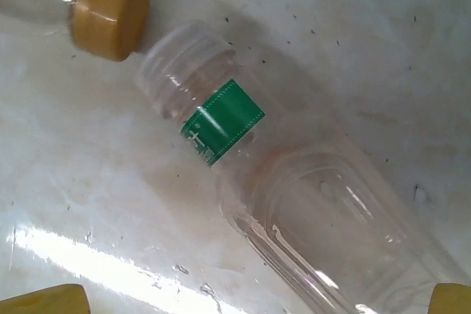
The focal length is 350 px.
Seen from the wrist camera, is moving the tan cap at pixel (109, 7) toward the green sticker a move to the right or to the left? Right.
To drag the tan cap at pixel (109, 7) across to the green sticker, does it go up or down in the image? Down.
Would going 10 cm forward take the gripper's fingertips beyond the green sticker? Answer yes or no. Yes.
